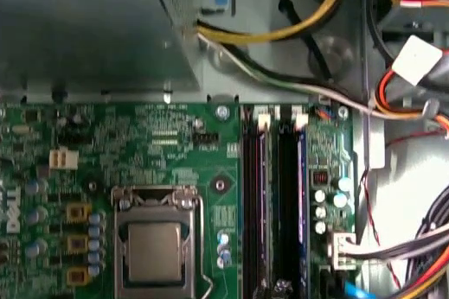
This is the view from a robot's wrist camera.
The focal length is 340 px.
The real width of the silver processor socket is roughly 3.1 centimetres.
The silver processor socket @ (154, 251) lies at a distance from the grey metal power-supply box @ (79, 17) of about 12.8 centimetres.
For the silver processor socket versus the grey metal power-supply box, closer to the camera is the grey metal power-supply box.
